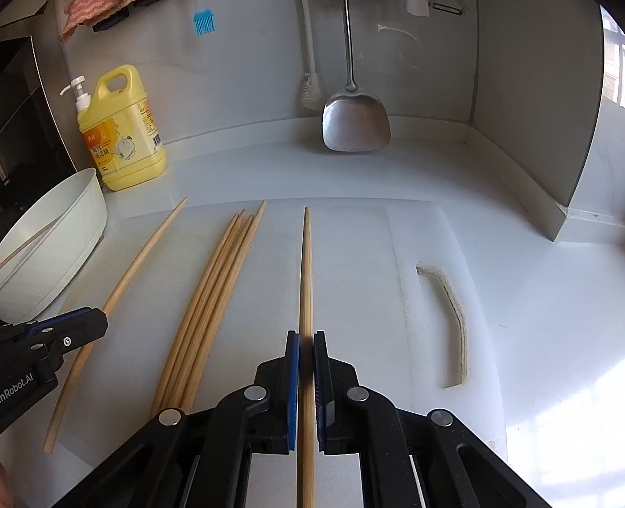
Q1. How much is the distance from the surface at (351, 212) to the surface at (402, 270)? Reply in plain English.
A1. It comes to 0.080 m.

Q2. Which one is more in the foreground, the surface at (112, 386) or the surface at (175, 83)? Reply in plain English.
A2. Looks like the surface at (112, 386).

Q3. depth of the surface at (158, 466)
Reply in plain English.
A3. About 0.040 m.

